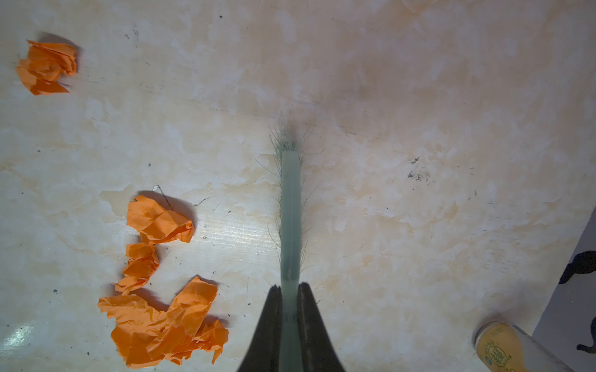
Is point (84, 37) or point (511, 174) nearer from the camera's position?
point (84, 37)

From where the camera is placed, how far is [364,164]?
0.219 meters

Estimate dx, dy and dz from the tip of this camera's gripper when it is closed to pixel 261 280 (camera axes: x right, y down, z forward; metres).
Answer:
(-0.030, 0.058, 0.139)

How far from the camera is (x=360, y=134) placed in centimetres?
21.1

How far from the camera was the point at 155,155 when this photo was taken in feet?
0.633

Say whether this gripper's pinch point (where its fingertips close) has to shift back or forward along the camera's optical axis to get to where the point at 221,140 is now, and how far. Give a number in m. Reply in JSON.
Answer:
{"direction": "forward", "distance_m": 0.102}

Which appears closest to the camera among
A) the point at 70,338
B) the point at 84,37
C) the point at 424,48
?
the point at 84,37

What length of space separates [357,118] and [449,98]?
99 millimetres

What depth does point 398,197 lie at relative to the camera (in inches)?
9.10

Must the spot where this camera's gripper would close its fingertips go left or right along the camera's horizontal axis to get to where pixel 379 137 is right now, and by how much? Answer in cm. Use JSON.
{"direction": "right", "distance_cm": 9.3}

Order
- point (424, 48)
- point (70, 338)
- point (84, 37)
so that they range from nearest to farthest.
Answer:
point (84, 37)
point (424, 48)
point (70, 338)

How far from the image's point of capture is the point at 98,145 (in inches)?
7.31

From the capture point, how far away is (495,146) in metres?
0.232

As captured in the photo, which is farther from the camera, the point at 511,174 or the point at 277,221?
the point at 511,174

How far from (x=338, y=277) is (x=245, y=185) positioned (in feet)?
0.488

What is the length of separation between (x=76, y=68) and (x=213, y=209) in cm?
15.5

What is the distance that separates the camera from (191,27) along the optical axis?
0.175m

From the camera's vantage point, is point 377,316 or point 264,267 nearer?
point 264,267

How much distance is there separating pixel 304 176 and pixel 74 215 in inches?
8.66

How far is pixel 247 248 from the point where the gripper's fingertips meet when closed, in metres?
0.137

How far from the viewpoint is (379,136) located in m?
0.214

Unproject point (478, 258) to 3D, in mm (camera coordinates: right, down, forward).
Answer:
(238, 96, 262)

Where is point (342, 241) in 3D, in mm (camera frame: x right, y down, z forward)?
(59, 68, 234)

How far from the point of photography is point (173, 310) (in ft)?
0.730

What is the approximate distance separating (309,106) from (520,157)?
0.826 feet

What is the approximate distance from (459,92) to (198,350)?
392mm

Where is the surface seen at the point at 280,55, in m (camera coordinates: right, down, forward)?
(-0.008, -0.101, 0.187)
